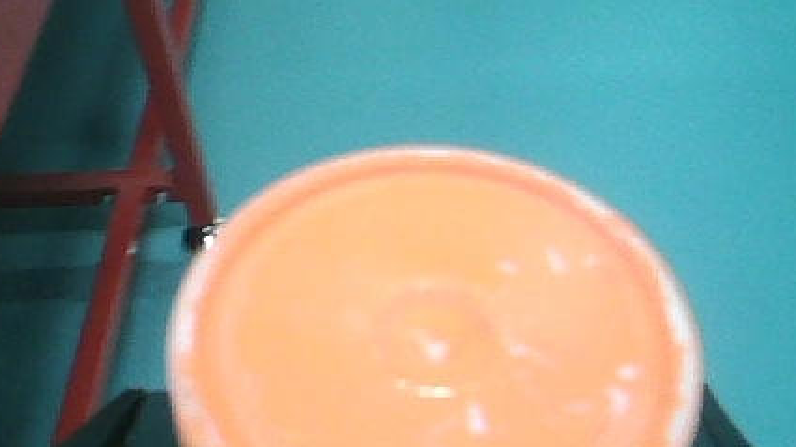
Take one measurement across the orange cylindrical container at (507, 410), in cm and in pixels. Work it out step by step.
Actual span: about 5.0 cm
Endpoints: (172, 410), (699, 410)
Span in the image = 699 - 172 = 527 px
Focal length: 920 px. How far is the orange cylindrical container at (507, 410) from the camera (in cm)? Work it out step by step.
Depth = focal length * actual span / span in the image = 920 * 5.0 / 527 = 8.7 cm
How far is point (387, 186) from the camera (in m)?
0.107
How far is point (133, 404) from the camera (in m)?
0.112
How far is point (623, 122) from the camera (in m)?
1.737
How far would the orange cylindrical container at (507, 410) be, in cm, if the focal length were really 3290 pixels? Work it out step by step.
Depth = focal length * actual span / span in the image = 3290 * 5.0 / 527 = 31.2 cm
